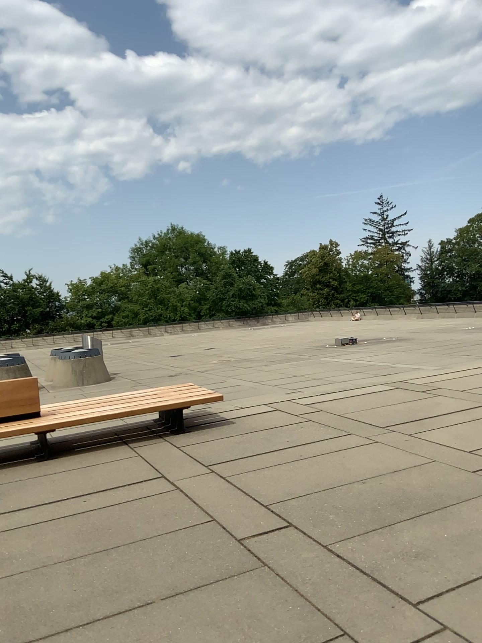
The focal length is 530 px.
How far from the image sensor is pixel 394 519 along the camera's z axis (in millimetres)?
3496

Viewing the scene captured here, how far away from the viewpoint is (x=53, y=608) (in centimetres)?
275

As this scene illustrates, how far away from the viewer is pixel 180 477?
4.64 meters

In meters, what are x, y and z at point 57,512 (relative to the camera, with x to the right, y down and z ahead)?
(-1.41, 1.48, 4.09)

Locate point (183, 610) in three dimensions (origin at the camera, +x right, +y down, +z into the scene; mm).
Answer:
(-292, 1445, 2652)

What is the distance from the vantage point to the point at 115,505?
4.13 metres

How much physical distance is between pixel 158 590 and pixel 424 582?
1390 millimetres

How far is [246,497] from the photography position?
405 cm

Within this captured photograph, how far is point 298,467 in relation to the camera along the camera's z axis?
15.2 ft

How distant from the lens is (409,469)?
14.5 feet

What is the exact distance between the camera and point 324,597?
2.67 m

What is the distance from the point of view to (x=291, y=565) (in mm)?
3002

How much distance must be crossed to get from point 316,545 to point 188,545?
79 centimetres

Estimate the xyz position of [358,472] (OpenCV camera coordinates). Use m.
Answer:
(0.97, 1.27, 4.43)
